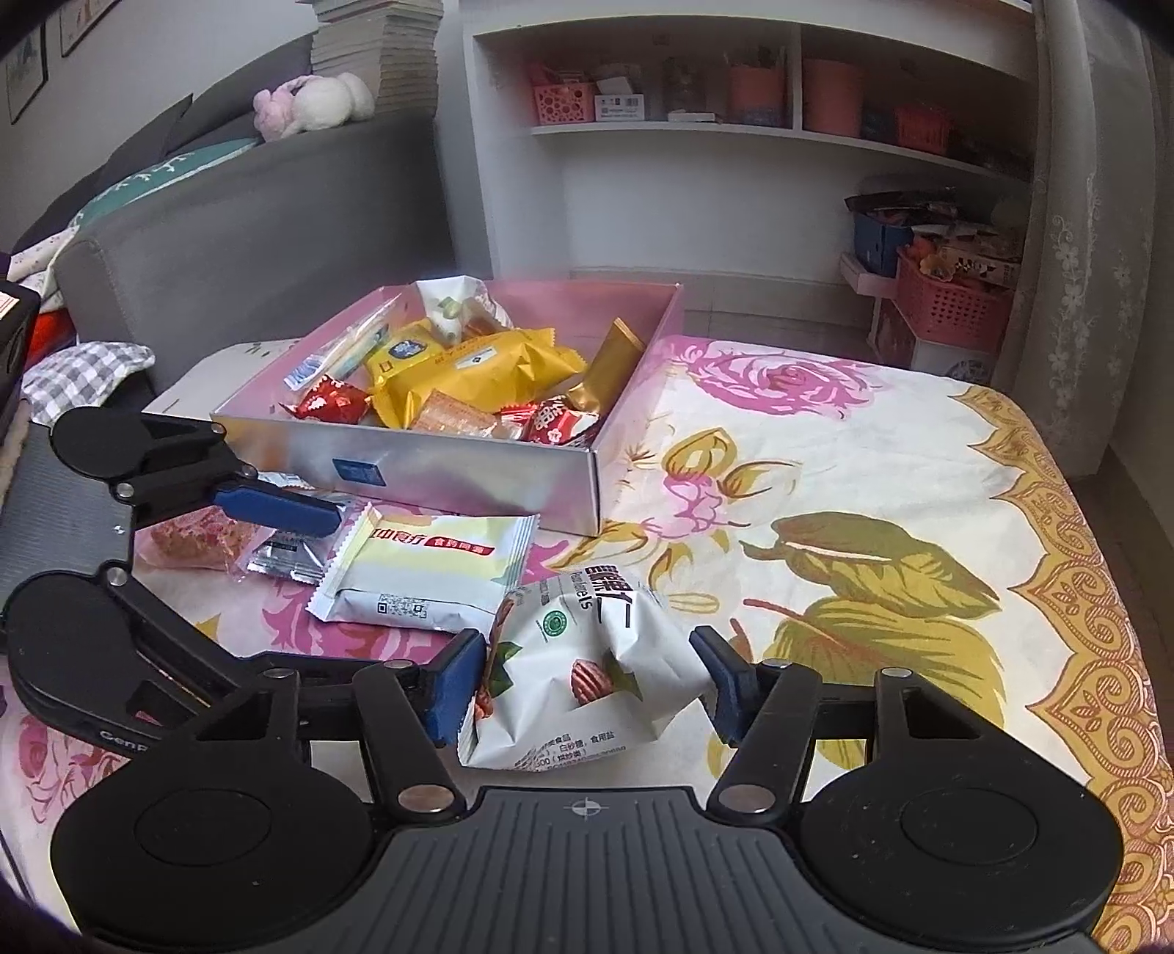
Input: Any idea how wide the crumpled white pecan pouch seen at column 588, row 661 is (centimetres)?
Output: 5.1 centimetres.
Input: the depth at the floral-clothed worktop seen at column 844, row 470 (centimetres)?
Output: 26.1 centimetres.
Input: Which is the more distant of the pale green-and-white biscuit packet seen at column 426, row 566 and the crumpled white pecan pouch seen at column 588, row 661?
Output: The pale green-and-white biscuit packet.
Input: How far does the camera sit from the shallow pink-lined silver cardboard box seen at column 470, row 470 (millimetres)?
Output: 232 millimetres.
